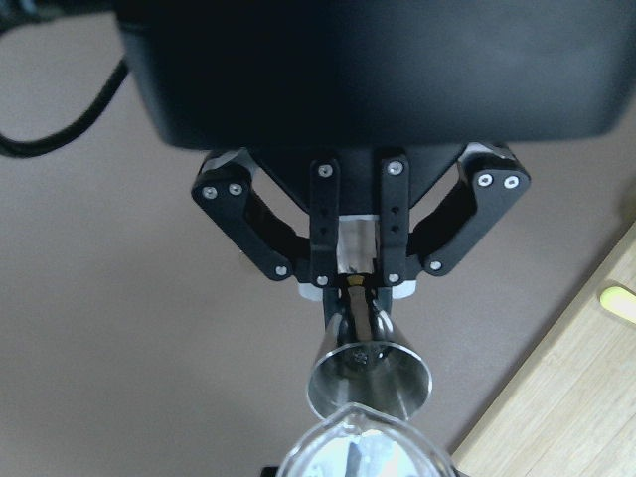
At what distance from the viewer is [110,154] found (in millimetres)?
404

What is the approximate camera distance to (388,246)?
183mm

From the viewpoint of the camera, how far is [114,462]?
1.580ft

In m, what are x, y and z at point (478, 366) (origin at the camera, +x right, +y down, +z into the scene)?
(0.152, 0.123, 0.438)

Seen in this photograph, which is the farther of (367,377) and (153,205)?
(153,205)

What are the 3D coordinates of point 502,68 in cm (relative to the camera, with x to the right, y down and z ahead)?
(3.1, -2.9, 7.8)

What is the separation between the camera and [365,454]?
0.14m

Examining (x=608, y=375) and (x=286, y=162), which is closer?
(x=286, y=162)

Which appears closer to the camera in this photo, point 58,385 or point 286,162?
point 286,162

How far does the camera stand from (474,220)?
0.577 ft

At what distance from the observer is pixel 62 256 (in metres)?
0.43

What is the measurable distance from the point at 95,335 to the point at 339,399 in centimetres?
35.0

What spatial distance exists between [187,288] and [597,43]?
403 millimetres

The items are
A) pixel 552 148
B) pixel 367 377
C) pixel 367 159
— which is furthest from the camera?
pixel 552 148

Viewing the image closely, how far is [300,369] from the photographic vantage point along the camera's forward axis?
1.465 feet

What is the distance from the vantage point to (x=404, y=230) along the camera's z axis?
0.18 metres

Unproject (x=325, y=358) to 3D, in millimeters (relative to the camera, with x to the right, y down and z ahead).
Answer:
(2, 45, 172)

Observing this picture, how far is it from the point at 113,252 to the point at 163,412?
0.561ft

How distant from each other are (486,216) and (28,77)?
40.1 centimetres

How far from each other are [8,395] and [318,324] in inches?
12.91

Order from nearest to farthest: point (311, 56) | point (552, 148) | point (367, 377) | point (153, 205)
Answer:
point (311, 56) → point (367, 377) → point (552, 148) → point (153, 205)

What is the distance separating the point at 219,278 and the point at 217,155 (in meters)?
0.26

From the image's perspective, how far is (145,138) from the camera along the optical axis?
0.40m
